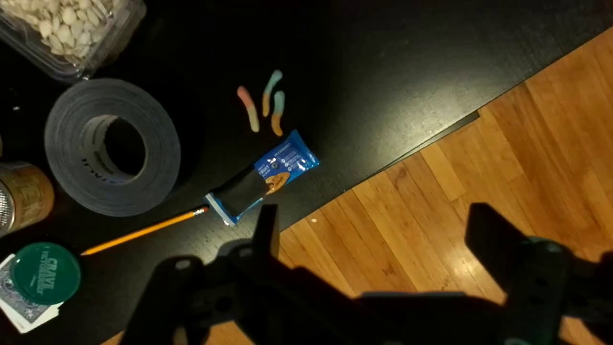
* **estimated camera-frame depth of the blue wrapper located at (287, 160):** 41.4 cm
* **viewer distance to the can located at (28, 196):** 40.9 cm
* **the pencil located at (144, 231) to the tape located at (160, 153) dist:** 12.8 cm
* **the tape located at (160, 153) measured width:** 15.6 cm
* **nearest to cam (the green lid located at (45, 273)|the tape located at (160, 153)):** The tape
